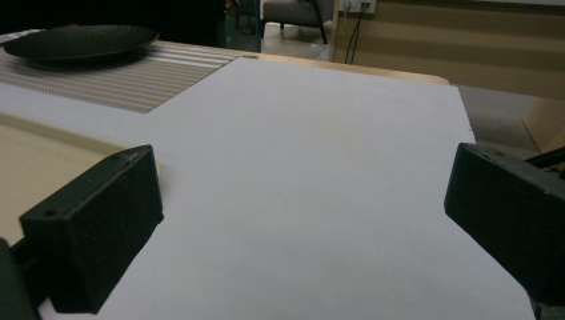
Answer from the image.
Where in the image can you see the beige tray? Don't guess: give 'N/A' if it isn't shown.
(40, 160)
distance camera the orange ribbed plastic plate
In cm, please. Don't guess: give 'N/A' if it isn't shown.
N/A
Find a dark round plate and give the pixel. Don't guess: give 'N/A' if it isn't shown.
(79, 42)
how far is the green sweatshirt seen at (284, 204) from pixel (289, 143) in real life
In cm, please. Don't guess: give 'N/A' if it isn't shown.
N/A
